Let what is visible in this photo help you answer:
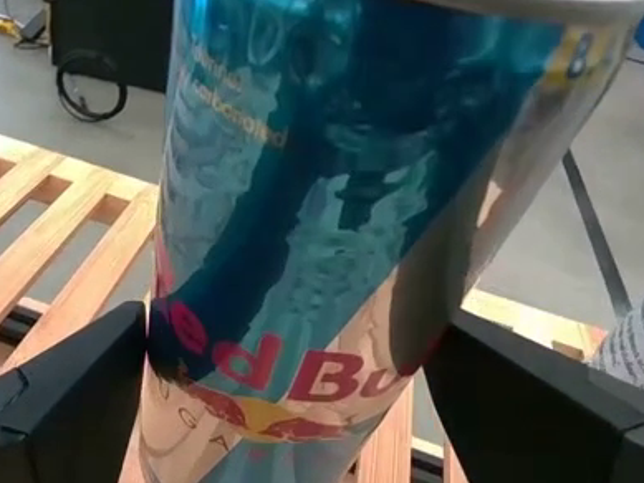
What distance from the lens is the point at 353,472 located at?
0.528 ft

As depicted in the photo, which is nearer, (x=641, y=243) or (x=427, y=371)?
(x=427, y=371)

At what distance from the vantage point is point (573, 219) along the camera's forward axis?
2488mm

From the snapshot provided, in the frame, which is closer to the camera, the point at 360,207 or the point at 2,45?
the point at 360,207

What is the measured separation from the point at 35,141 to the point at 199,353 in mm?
2085

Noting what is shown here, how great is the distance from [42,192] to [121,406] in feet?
0.521

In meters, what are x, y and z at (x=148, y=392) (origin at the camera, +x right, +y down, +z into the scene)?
(-0.035, 0.031, 0.106)

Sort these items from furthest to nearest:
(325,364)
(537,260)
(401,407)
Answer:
(537,260) > (401,407) > (325,364)

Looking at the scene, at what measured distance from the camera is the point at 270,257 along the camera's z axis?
71mm

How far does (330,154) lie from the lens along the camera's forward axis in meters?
0.061

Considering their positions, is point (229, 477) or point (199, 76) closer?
point (199, 76)

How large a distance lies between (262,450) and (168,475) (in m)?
0.026

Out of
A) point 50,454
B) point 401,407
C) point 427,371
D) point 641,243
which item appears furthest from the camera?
point 641,243

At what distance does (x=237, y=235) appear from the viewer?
70 millimetres

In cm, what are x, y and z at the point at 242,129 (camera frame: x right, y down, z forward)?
(-0.9, -1.3, 6.2)

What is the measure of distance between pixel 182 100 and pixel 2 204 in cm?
16.9

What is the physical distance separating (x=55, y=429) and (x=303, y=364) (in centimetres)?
3.6

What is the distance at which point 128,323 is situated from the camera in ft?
0.293

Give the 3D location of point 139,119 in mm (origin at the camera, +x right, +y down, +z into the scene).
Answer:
(-751, -504, 2125)

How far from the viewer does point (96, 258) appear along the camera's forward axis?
0.622ft

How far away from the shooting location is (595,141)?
3.203 m

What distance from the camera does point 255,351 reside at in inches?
3.19

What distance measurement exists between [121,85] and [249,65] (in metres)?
2.233
